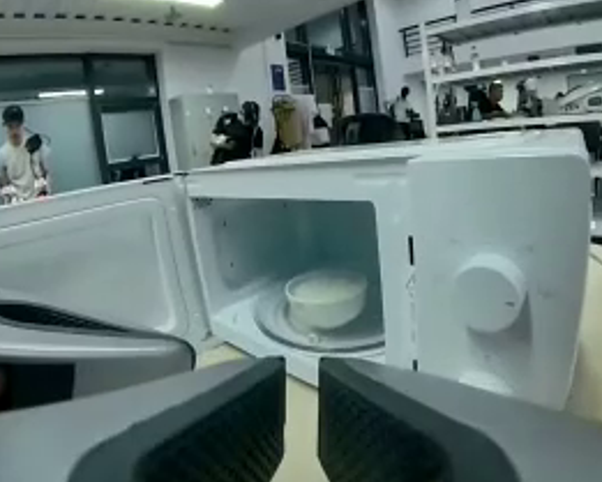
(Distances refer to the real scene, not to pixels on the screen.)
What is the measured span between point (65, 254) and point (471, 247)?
41.7 cm

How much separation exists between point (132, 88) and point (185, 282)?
4.811m

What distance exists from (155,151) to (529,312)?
508.8 centimetres

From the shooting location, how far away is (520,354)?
18.1cm

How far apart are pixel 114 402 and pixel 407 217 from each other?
0.215 metres

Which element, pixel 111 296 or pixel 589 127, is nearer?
pixel 111 296

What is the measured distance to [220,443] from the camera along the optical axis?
0.277ft

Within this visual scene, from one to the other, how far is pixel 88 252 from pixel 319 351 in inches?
11.69

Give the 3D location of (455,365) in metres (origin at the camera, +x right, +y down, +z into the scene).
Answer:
(0.099, 0.083, 0.215)

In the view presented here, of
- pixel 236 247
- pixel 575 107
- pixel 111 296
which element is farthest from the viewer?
pixel 575 107

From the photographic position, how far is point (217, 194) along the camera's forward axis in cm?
40.4

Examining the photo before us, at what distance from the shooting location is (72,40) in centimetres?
332.4

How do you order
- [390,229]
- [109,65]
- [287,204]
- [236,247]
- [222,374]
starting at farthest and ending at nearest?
[109,65] → [287,204] → [236,247] → [390,229] → [222,374]

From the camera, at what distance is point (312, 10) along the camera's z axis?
3673mm

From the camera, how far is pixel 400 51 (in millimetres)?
4852

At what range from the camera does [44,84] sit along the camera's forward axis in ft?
11.409

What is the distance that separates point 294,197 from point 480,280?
18.6 centimetres

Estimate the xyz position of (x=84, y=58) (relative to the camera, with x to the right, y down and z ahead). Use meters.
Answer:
(-2.858, -2.288, 3.726)

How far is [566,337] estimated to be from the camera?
16.3 centimetres

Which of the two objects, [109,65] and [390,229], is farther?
[109,65]

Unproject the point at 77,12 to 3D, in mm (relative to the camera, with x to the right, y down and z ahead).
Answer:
(-2613, -2536, 3078)

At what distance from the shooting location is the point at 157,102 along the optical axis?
447.6 cm

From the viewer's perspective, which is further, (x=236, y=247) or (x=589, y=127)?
(x=589, y=127)
